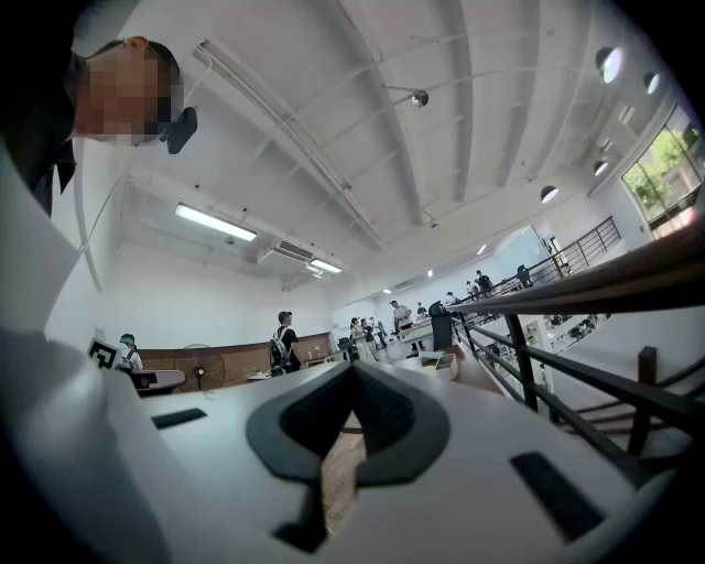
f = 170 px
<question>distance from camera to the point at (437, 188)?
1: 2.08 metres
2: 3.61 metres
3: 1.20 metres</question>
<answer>2</answer>
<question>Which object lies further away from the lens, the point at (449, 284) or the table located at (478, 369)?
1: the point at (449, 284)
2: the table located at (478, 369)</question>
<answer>1</answer>
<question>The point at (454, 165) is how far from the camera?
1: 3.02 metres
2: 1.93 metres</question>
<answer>1</answer>
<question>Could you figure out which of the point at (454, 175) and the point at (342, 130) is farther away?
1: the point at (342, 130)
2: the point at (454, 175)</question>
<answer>2</answer>
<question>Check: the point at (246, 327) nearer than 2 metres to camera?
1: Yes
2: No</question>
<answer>2</answer>
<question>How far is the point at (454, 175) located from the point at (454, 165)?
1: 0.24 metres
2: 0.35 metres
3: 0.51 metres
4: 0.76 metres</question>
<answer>2</answer>
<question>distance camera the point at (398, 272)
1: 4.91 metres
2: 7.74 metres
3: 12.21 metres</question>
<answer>1</answer>
